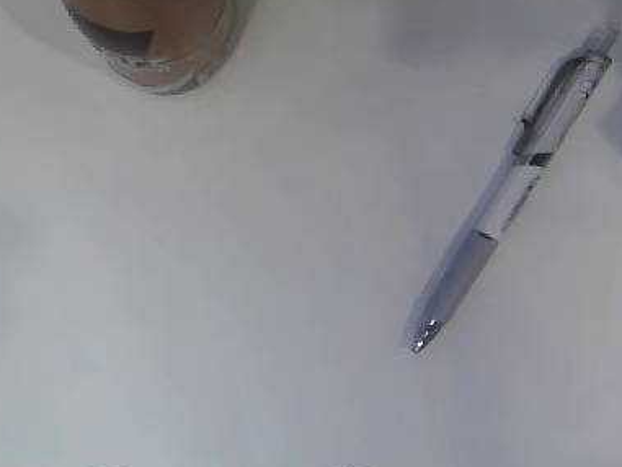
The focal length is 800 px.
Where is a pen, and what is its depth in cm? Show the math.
Location: (575, 77)
Edge pixels: (413, 336), (604, 29)
Apparent size = √((604 − 413)² + (336 − 29)²) = 362 px
True size ≈ 14.4 cm
Depth = focal length × true size ÷ apparent size = 800 × 14.4 ÷ 362 = 31.8 cm
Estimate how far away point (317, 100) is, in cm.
33.9
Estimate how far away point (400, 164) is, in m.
0.338
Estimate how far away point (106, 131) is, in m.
0.347
